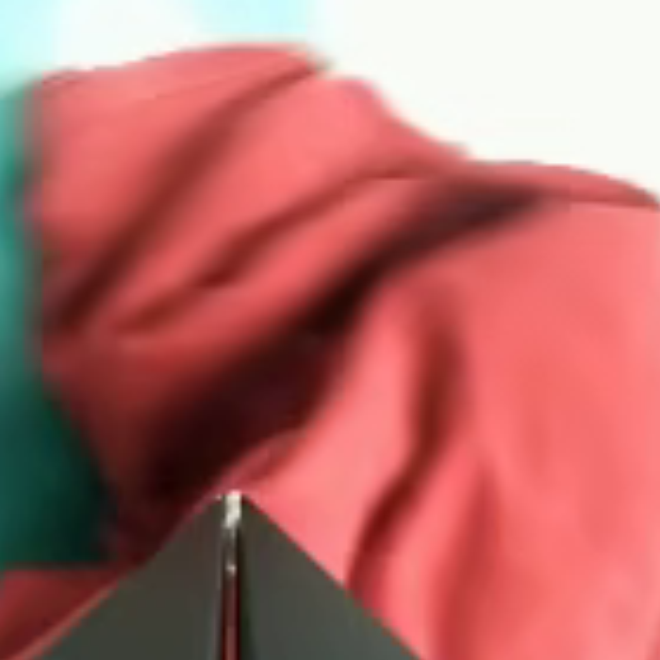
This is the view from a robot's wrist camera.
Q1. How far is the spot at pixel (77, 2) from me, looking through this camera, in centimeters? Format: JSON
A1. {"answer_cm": 24.2}

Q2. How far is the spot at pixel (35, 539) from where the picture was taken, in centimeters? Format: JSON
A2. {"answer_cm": 23.6}

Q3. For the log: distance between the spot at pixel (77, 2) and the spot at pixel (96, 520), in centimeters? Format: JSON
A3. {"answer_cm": 11.3}

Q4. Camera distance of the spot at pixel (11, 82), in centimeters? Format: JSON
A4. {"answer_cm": 23.0}

